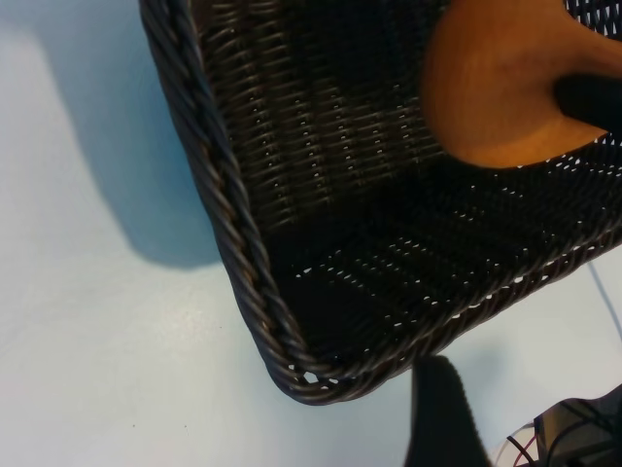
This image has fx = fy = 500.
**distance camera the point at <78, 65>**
Maybe 20cm.

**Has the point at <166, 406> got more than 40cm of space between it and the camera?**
no

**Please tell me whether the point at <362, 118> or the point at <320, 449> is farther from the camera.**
It would be the point at <320, 449>.

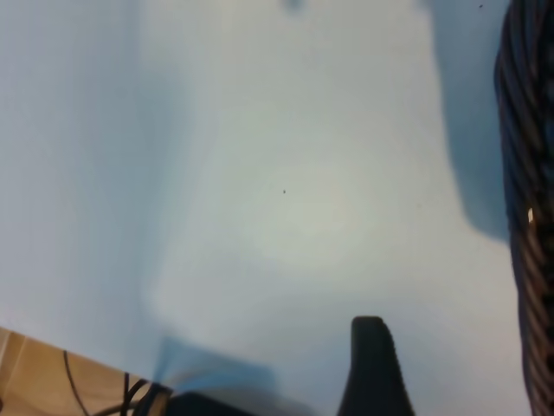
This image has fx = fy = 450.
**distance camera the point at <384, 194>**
Maybe 22cm.

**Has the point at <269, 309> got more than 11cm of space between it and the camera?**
yes

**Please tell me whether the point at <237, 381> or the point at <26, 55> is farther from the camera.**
It would be the point at <237, 381>.

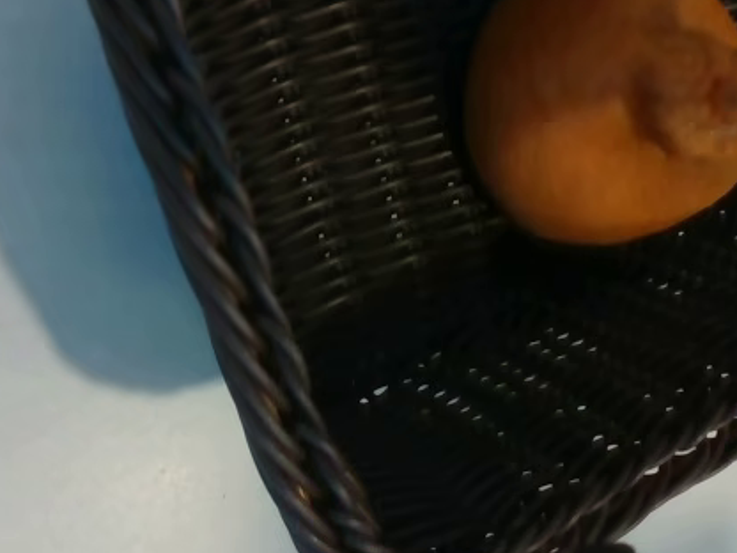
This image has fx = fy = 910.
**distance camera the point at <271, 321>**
Maybe 17cm.

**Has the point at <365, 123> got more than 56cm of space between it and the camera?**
no

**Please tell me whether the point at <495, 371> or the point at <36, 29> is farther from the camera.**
It would be the point at <495, 371>.

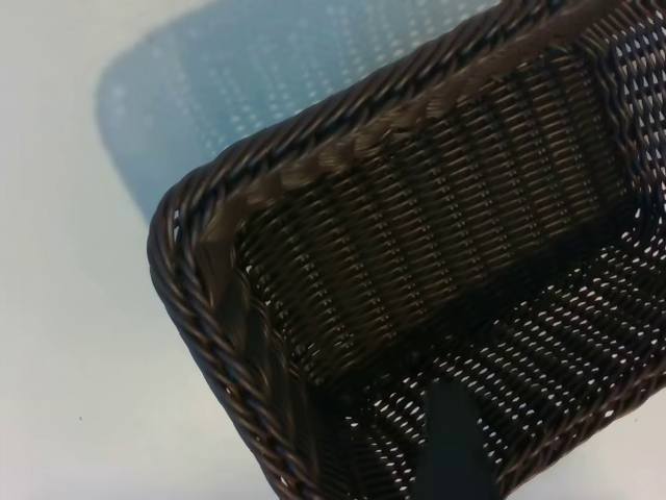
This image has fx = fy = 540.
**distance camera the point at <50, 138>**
Maybe 22cm.

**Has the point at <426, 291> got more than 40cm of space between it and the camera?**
no

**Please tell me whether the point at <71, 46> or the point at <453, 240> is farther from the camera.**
It would be the point at <453, 240>.

